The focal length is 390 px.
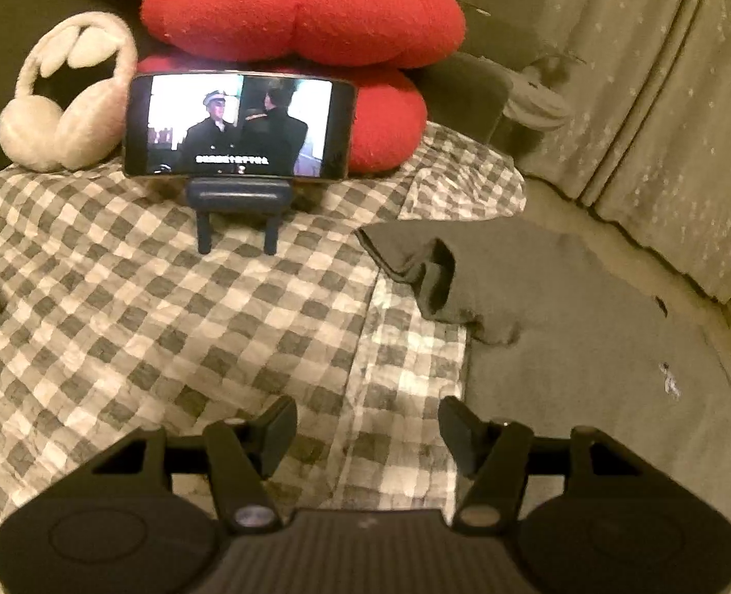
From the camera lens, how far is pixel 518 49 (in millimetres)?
1288

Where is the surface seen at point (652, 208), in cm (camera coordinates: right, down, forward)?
(141.4, -45.4, 149.1)

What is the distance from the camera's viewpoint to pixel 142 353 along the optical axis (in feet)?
0.696

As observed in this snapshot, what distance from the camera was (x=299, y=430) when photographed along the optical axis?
0.670 ft

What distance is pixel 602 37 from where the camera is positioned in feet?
3.890

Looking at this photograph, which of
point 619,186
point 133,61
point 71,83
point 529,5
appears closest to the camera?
point 71,83

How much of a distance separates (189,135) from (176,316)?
127 millimetres

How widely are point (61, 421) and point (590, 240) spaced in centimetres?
179.8

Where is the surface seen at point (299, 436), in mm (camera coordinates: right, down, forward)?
(-37, 77, 202)

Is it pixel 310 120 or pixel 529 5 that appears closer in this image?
pixel 310 120

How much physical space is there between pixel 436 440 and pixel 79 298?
0.261 m

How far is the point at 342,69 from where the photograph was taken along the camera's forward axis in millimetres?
352

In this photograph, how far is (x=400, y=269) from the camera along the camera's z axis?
28.4 centimetres

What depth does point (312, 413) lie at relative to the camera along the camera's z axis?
0.214 metres

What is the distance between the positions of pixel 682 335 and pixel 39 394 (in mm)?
650

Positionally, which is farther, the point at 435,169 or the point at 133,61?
the point at 435,169

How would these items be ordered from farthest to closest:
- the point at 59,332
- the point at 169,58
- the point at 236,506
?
the point at 169,58
the point at 59,332
the point at 236,506

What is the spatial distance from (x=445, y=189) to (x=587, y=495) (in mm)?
417

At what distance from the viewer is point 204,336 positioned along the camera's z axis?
23.2 centimetres

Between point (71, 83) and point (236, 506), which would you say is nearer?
point (236, 506)

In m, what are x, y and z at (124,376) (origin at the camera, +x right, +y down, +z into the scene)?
(-0.146, 0.047, 0.198)

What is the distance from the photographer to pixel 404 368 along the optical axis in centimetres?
23.7

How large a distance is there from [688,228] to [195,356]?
2180 millimetres
